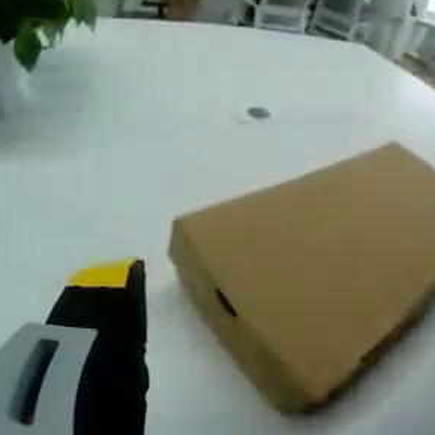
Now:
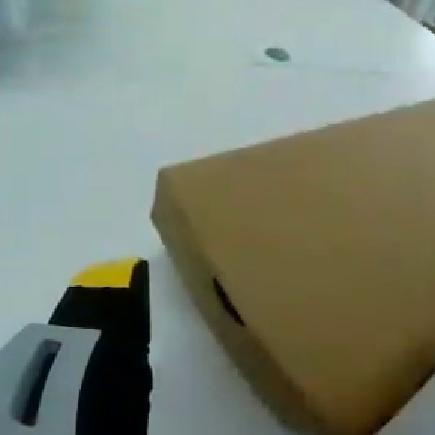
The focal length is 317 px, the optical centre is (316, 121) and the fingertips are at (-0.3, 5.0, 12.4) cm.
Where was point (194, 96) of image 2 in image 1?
[190, 156]
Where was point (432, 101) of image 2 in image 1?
[390, 144]
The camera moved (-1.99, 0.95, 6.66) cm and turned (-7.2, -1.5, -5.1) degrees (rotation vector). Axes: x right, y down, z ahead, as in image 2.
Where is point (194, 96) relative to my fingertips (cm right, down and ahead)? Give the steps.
Match in image 1: (190, 156)
Lens distortion: small
Without the rotation = (190, 156) rotated by (7.2, 1.5, 5.1) degrees = (199, 105)
Parallax in y = 105 - 96 = 9 px, too small to triangulate
Depth: about 33.9 cm
Right of the camera: about -13.8 cm
Down from the camera: about -2.8 cm
Offset = (right, down, depth) - fingertips = (-13.8, -2.8, 33.9) - (-0.3, 5.0, 12.4) = (-13.5, -7.8, 21.5) cm
Between the fingers? no
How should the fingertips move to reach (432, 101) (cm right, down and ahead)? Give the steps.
Match in image 1: (390, 144)
Lens distortion: too large to triangulate
Depth: about 31.2 cm
Right of the camera: about 12.0 cm
Down from the camera: about -2.1 cm
Offset = (right, down, depth) - fingertips = (12.0, -2.1, 31.2) - (-0.3, 5.0, 12.4) = (12.3, -7.1, 18.8) cm
Between the fingers? no
